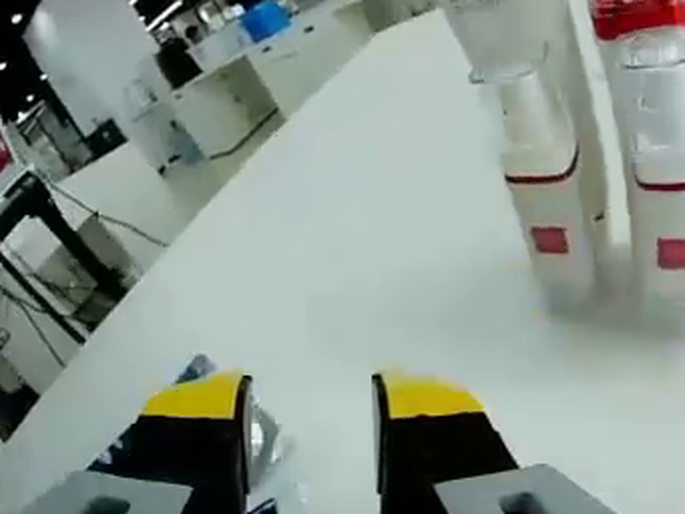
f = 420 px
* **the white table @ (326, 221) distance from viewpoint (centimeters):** 36.9
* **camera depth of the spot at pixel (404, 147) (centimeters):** 40.2
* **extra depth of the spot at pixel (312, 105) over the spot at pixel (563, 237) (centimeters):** 53.9
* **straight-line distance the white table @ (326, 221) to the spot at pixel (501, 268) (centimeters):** 17.6
